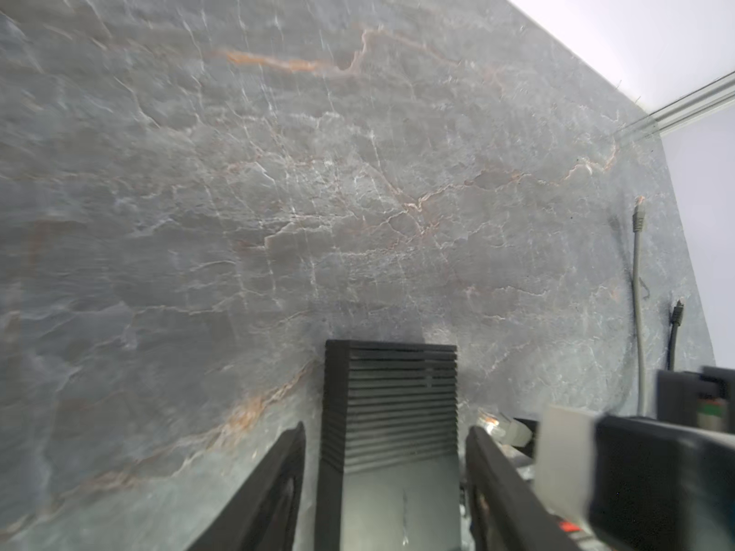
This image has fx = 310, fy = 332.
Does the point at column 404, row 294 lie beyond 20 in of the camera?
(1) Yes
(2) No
(2) No
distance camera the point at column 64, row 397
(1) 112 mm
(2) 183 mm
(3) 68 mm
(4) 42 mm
(1) 112 mm
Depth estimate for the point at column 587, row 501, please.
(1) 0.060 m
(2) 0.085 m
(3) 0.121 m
(2) 0.085 m
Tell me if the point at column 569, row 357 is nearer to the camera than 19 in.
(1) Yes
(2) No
(1) Yes
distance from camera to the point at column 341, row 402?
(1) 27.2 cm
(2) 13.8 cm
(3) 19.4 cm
(2) 13.8 cm
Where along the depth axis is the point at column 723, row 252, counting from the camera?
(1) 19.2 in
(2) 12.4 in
(1) 19.2 in
